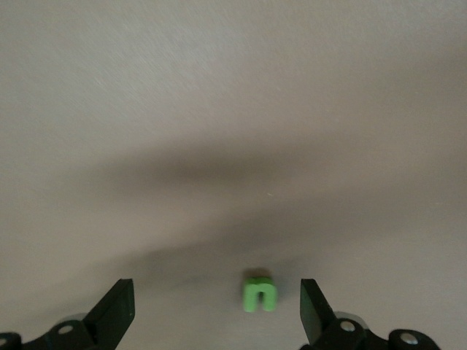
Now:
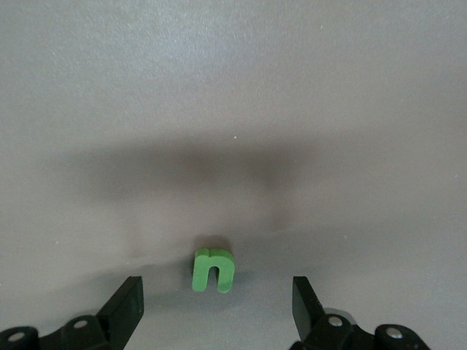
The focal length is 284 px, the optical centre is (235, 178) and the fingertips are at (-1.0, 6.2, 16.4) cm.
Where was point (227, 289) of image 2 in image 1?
[271, 308]
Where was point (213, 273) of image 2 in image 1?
[258, 296]
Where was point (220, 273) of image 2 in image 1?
[264, 296]
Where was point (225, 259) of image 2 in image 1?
[268, 285]
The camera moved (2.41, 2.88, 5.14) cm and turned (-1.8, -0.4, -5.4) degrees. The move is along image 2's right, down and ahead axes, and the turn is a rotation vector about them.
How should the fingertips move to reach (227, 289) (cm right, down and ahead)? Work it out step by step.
Same point in image 1: (271, 308)
Lens distortion: small
Corrected for the turn = (271, 308) rotated by (1.8, 0.4, 5.4) degrees = (261, 300)
Parallax in x = 261 − 227 = 34 px
Pixels from centre = 261 − 235 = 26 px
Depth = (focal length × move right − pixels from centre × move ahead) ÷ parallax = (284 × 2.41 − 26 × 5.14) ÷ 34 = (684.44 − 133.64) ÷ 34 = 550.8 ÷ 34 = 16.2 cm
Right of the camera = (x − centre x) × depth ÷ focal length = (227 − 235) × 16.2 ÷ 284 = -0.5 cm
Down from the camera = (y − centre y) × depth ÷ focal length = (289 − 178) × 16.2 ÷ 284 = 6.3 cm
From the fingertips = (right, down, depth) − fingertips = (-0.5, 6.3, 16.2) − (-1.0, 6.2, 16.4) = (0.5, 0.1, -0.2) cm
Between the fingers? yes
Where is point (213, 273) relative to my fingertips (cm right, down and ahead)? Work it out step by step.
Same point in image 1: (258, 296)
Lens distortion: small
Corrected for the turn = (258, 296) rotated by (1.8, 0.4, 5.4) degrees = (249, 287)
Parallax in x = 249 − 213 = 36 px
Pixels from centre = 249 − 235 = 14 px
Depth = (focal length × move right − pixels from centre × move ahead) ÷ parallax = (284 × 2.41 − 14 × 5.14) ÷ 36 = (684.44 − 71.96) ÷ 36 = 612.48 ÷ 36 = 17.0 cm
Right of the camera = (x − centre x) × depth ÷ focal length = (213 − 235) × 17.0 ÷ 284 = -1.3 cm
Down from the camera = (y − centre y) × depth ÷ focal length = (273 − 178) × 17.0 ÷ 284 = 5.7 cm
From the fingertips = (right, down, depth) − fingertips = (-1.3, 5.7, 17.0) − (-1.0, 6.2, 16.4) = (-0.3, -0.5, 0.6) cm
Between the fingers? maybe
